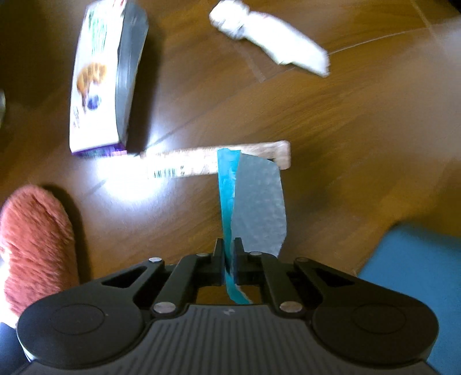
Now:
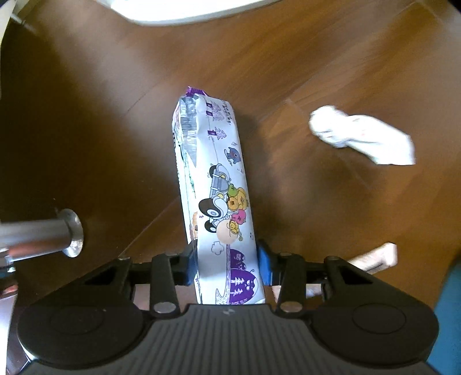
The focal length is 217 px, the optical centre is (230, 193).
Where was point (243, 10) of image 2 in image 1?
out of view
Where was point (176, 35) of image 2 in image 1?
out of view
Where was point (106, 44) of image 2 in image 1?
out of view
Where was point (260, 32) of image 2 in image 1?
out of view
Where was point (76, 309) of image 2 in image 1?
on the gripper
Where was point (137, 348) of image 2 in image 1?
on the gripper
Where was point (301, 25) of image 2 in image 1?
out of view
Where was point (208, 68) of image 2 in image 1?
out of view
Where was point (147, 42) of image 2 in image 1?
out of view
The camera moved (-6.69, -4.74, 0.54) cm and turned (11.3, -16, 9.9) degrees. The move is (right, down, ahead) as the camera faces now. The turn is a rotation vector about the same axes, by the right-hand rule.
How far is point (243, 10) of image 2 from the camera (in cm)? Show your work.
In image 1: out of view, so can't triangulate
Depth by eye ≈ 25.7 cm
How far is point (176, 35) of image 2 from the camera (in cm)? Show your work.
In image 1: out of view, so can't triangulate
Depth by eye ≈ 27.4 cm
